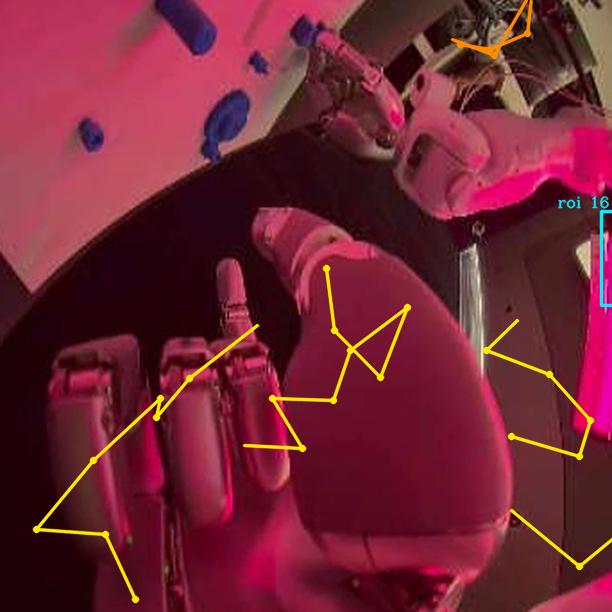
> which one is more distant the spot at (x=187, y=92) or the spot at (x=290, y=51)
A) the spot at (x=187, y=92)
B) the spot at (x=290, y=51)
B
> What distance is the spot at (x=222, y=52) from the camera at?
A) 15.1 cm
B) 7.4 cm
A
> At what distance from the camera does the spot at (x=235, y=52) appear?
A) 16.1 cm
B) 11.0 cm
A
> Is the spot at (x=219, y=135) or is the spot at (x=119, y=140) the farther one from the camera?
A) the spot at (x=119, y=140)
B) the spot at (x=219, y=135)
B
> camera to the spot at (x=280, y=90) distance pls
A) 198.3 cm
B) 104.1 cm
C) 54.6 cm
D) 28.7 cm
D
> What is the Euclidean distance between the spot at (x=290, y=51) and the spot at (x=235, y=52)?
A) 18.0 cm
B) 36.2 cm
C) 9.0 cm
C
